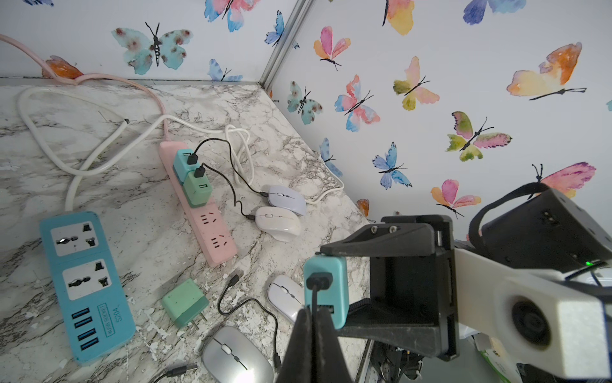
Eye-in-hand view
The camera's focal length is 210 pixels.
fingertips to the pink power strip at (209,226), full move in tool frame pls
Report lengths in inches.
left by 7, down by 5, forward by 9
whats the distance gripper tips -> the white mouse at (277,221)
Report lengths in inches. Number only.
14
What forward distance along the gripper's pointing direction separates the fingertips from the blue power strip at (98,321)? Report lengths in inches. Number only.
3
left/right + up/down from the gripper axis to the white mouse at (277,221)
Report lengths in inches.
left by 3, down by 6
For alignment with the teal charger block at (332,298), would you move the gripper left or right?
right
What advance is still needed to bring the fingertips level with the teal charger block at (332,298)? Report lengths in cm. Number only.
3
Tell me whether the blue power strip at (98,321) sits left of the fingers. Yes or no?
yes
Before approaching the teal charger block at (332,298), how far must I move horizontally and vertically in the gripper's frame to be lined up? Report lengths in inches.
right by 1, down by 1
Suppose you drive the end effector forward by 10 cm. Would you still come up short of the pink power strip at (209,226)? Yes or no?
yes
